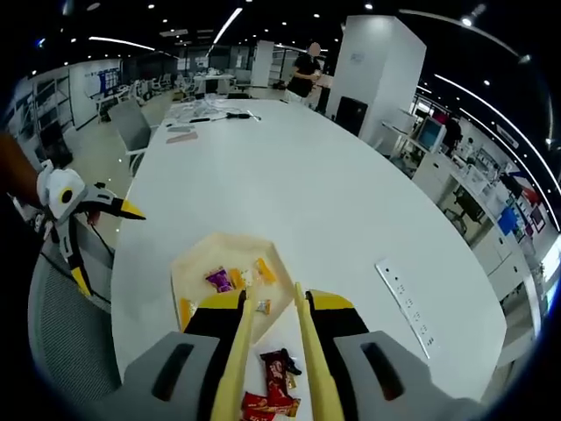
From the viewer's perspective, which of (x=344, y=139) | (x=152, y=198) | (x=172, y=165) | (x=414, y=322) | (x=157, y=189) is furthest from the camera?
(x=344, y=139)

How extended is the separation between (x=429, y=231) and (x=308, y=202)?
47.4cm

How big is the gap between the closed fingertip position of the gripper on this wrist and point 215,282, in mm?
209

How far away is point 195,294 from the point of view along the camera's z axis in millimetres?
275

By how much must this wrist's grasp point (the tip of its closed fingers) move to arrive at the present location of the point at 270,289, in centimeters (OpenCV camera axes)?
(-2.4, 8.4, 17.9)

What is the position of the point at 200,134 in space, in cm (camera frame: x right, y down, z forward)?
(-35.5, -35.1, 74.4)

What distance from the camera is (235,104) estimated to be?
4.043ft

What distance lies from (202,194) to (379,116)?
280.2 centimetres

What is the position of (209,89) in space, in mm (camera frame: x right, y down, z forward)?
(-1961, -3458, 4188)

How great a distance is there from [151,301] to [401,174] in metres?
1.077

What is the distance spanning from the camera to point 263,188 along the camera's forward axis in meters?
0.521

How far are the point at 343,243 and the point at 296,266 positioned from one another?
136 mm

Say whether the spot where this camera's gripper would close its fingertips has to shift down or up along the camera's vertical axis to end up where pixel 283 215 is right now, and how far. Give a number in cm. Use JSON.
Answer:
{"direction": "up", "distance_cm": 4.5}

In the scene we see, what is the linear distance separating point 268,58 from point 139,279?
6.586m

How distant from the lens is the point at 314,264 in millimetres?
367

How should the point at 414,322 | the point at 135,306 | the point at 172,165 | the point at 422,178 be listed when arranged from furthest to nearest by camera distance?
the point at 422,178 > the point at 172,165 > the point at 414,322 > the point at 135,306

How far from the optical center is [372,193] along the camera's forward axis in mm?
600

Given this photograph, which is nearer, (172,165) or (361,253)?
(361,253)

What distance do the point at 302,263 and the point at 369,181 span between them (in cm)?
48.7

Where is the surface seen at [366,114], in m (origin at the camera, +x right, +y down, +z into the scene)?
(1.294, -1.408, 2.203)

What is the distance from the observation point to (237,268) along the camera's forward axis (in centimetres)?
31.1

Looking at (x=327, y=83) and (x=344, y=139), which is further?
(x=327, y=83)

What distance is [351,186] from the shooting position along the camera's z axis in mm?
606

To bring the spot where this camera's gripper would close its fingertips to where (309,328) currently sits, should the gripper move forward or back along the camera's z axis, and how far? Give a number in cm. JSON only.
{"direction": "back", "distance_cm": 5.9}

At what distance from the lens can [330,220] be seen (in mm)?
467

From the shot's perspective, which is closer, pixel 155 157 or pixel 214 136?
pixel 155 157

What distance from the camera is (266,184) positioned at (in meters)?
0.533
